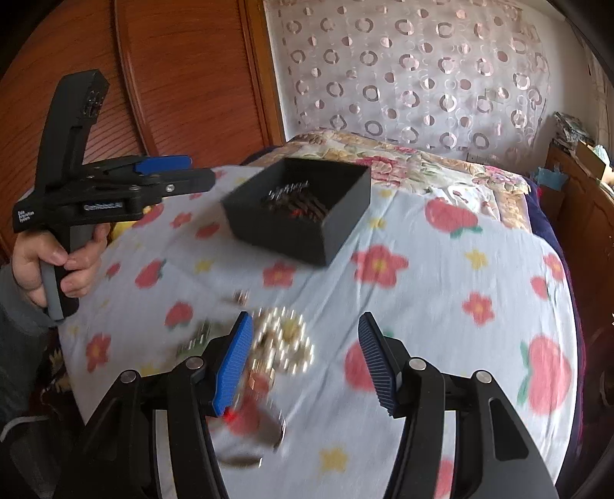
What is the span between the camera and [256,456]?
0.376 ft

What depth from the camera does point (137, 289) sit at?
0.241 metres

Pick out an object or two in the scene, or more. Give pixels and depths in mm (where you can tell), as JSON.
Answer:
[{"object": "pearl bracelet", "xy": [286, 342]}, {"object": "black open box", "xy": [299, 215]}, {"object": "table", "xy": [441, 307], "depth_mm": 179}, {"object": "silver flower hair comb", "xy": [288, 190], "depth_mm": 313}]

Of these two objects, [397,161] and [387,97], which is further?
[387,97]

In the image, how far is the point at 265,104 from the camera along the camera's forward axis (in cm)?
115.3

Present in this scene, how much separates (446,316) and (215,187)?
416 millimetres

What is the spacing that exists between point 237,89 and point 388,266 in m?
1.224

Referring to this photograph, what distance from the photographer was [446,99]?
127.2 cm

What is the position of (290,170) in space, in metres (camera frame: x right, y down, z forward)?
(-0.022, -0.124, 0.316)

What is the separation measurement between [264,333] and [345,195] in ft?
0.451

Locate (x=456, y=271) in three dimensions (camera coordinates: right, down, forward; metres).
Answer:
(0.151, 0.013, 0.203)

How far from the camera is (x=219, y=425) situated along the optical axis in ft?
0.434

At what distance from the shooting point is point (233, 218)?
0.253m

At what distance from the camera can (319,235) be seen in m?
0.196

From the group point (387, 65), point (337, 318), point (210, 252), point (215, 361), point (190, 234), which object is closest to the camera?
point (215, 361)

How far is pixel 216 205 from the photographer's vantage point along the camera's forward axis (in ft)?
1.165

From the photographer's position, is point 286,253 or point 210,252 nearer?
point 286,253

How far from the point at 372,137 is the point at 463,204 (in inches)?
56.29
